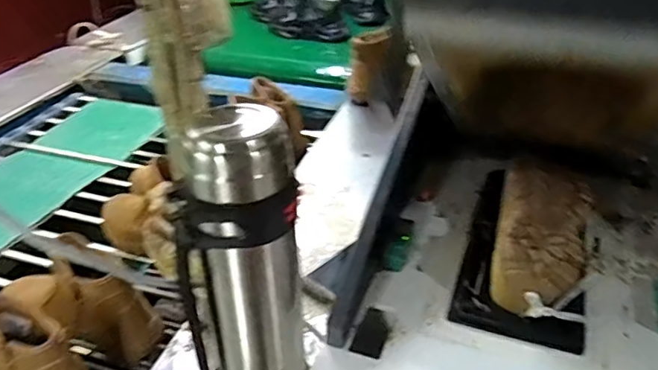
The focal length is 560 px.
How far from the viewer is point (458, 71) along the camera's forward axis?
0.569 meters

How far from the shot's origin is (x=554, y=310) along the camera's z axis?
0.627 m

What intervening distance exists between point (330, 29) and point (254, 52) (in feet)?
0.995

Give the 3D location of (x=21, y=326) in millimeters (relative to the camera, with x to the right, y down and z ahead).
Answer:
(-398, 183, 725)

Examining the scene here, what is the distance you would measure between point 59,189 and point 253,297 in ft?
2.970

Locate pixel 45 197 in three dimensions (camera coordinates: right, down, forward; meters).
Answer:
(-0.652, 0.029, 1.286)

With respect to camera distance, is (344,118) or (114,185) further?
(344,118)

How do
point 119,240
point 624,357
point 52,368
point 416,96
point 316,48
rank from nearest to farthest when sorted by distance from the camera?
point 624,357 → point 52,368 → point 416,96 → point 119,240 → point 316,48

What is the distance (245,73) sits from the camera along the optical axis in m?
2.058

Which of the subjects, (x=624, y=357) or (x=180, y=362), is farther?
(x=180, y=362)

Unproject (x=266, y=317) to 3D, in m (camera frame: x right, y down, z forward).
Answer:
(-0.071, 0.150, 0.633)

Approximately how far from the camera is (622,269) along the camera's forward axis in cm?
73.5

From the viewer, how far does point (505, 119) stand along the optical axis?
0.844 meters

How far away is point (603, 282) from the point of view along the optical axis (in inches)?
27.86

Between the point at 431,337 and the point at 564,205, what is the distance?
0.252 m

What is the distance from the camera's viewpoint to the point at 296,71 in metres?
1.991

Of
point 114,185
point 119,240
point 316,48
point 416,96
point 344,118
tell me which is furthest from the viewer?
point 316,48

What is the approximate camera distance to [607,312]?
2.170ft

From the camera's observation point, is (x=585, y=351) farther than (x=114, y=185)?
No

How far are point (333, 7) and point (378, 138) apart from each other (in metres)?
0.909

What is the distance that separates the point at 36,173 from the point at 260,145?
3.579 ft

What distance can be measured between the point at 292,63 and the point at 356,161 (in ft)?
2.743

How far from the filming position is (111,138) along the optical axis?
1.588 metres
